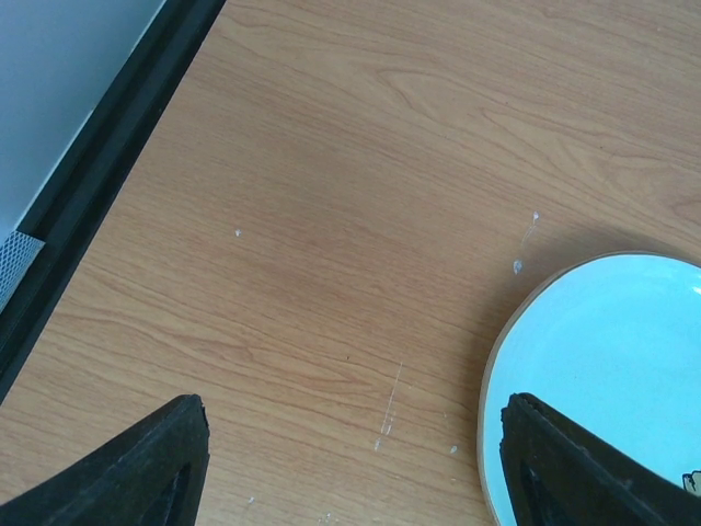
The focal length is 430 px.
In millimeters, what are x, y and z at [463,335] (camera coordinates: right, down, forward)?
(64, 39, 236)

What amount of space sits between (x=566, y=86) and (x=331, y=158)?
6.58 inches

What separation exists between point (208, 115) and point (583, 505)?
24.9 centimetres

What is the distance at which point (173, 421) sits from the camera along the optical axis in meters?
0.08

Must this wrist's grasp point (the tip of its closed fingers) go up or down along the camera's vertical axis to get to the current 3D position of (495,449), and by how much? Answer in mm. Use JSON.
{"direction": "down", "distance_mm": 54}

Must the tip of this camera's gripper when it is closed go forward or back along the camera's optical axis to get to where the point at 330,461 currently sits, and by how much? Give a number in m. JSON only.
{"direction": "forward", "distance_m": 0.118}

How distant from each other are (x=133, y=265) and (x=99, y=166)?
0.08 m

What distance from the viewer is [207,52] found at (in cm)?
25.5

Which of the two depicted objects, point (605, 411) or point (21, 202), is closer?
point (605, 411)

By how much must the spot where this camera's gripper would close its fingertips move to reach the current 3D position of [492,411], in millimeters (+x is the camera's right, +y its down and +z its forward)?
(69, 36, 110)

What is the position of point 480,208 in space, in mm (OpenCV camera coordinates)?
(79, -33, 254)

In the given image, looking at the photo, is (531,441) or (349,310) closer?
(531,441)

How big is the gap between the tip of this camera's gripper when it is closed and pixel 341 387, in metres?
0.13

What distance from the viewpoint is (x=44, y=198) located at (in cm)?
25.6

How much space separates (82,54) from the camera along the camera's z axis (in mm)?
257

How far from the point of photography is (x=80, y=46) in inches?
9.96

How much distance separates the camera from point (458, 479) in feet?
0.72

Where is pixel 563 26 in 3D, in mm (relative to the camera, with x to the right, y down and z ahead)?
(149, -163, 291)

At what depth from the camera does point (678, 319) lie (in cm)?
24.0

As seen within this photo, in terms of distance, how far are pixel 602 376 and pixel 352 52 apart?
0.24 m

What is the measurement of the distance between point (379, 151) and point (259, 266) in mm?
98

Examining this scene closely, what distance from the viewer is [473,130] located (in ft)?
0.87

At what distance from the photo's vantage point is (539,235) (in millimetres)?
254

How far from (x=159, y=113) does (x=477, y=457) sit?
10.48 inches

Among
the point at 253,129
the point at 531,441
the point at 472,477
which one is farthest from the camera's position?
the point at 253,129

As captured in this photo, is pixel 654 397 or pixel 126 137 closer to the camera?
pixel 654 397

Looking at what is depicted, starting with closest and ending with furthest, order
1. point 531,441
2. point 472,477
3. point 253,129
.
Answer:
point 531,441 < point 472,477 < point 253,129
